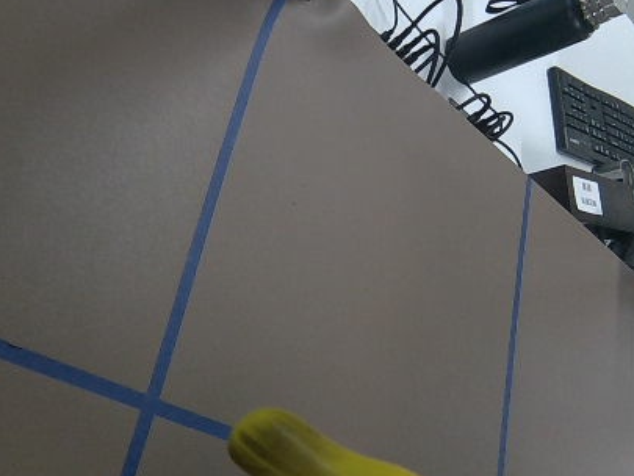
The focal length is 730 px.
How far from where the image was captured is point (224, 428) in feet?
1.640

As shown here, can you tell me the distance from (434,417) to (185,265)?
288 mm

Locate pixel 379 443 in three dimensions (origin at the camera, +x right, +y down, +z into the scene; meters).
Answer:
(0.051, 0.169, 0.601)

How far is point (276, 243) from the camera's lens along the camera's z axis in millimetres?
561

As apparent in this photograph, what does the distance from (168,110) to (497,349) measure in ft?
1.392

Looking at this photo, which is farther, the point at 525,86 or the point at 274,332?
the point at 525,86

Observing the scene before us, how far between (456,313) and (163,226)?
331 millimetres

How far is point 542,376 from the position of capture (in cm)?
79.6

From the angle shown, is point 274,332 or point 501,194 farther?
point 501,194

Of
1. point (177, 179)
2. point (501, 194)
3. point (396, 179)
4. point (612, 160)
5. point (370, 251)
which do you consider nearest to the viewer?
point (177, 179)

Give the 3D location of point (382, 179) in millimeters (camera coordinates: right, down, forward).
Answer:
(60, -54, 665)

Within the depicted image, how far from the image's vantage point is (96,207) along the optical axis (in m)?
0.460

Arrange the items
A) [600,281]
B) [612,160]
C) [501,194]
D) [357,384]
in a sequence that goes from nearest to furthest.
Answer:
[357,384] < [501,194] < [600,281] < [612,160]

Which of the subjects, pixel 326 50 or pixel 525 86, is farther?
pixel 525 86

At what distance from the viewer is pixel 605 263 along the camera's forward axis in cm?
95.5

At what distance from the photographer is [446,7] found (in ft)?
3.263

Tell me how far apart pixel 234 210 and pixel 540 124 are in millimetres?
718

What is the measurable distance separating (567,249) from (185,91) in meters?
0.556

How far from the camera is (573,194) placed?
1.014 m

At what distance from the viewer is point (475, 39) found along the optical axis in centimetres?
93.7

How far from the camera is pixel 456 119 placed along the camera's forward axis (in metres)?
0.768

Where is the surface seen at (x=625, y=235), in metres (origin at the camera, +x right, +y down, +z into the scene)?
(0.485, -0.004, 1.140)

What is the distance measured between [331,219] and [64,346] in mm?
251
